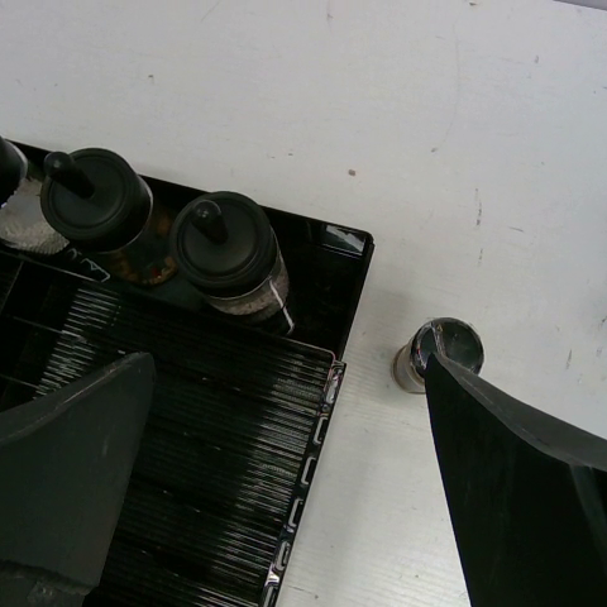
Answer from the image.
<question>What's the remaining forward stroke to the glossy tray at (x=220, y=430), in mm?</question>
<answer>83</answer>
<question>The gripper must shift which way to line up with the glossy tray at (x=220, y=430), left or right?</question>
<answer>left</answer>
